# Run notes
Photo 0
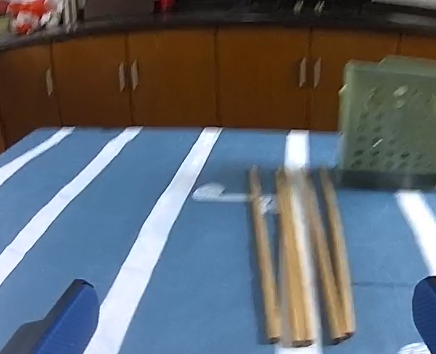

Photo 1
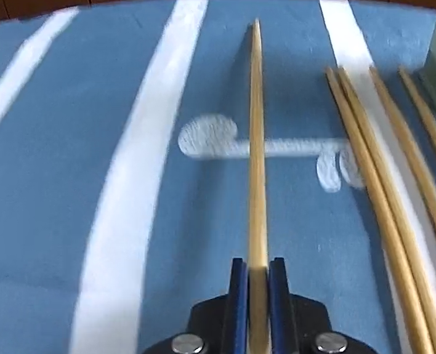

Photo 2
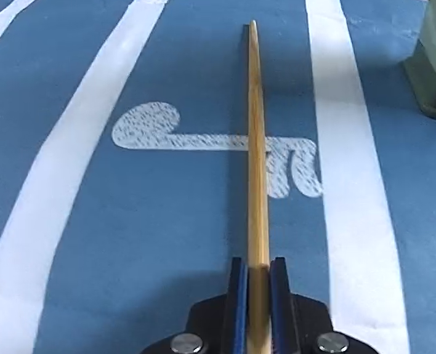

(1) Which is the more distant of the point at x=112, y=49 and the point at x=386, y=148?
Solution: The point at x=112, y=49
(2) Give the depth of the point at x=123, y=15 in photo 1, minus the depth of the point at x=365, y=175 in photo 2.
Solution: 16.2 centimetres
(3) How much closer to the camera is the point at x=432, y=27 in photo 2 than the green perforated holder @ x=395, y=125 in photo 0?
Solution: 19.9 centimetres
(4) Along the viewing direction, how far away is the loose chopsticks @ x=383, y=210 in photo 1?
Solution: 16.3 centimetres
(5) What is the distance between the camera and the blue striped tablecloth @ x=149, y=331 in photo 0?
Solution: 24.4 centimetres
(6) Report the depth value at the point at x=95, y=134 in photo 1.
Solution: 21.5 centimetres
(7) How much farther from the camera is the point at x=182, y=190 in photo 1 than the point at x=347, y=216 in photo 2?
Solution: 4.0 centimetres
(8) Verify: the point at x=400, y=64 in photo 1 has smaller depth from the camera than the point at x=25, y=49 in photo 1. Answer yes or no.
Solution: Yes
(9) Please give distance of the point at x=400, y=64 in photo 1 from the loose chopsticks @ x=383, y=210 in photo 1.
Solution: 14.5 centimetres
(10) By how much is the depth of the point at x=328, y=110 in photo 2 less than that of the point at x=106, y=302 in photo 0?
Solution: 8.6 centimetres
